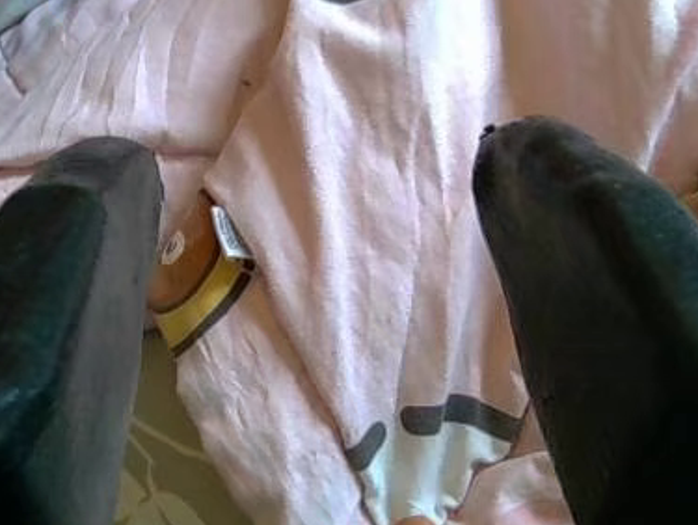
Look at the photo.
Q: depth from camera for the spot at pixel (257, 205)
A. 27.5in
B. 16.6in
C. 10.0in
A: C.
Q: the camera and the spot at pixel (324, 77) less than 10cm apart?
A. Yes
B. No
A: B.
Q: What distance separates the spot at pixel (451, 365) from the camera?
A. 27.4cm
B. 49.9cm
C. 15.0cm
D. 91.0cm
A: A.
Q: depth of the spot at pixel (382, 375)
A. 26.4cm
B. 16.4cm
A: A.
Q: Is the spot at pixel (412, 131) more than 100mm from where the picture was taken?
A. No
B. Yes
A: B.
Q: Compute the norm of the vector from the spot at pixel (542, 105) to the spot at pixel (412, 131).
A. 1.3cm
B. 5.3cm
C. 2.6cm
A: B.
